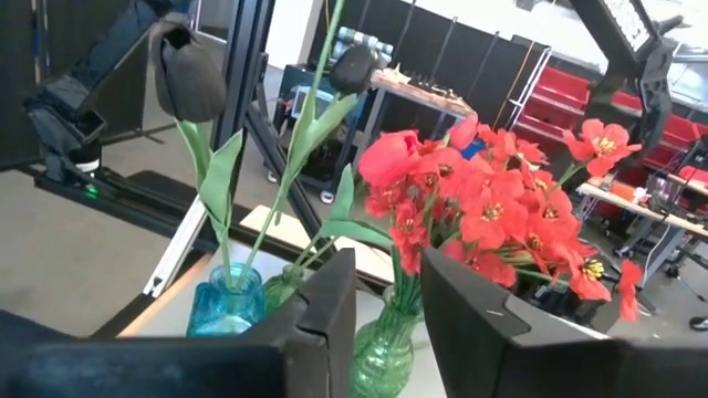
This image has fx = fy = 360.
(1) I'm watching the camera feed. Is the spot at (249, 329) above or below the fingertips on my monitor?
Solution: Below.
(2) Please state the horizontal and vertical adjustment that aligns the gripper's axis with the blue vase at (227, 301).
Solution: Left: 12.3 cm, down: 13.6 cm.
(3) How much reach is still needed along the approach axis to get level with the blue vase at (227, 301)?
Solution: 16.4 cm.
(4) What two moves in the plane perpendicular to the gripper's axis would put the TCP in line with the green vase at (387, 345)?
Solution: Right: 2.1 cm, down: 20.8 cm.
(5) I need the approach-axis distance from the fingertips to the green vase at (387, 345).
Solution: 19.0 cm.
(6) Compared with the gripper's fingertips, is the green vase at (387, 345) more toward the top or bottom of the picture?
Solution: Bottom.
